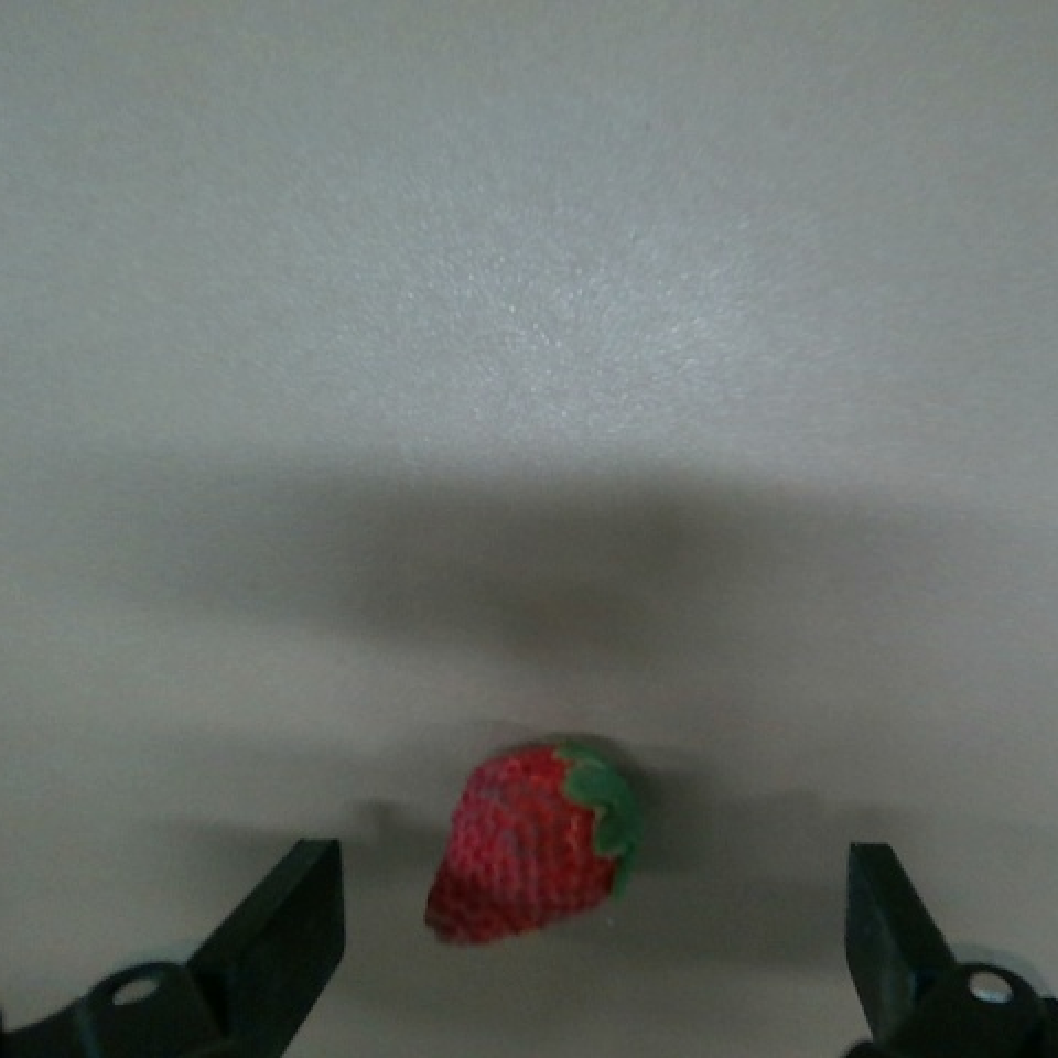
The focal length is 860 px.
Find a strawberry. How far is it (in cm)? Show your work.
Pixel: (530, 843)
Opposite edges: (515, 932), (571, 742)
Apparent span = sqrt((571 - 515)^2 + (932 - 742)^2) = 198 px
True span: about 3.4 cm
Distance from the camera = focal length * true span / apparent span = 860 * 3.4 / 198 = 14.8 cm
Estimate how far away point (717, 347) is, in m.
0.152
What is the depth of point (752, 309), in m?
0.152
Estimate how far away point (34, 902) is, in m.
0.160
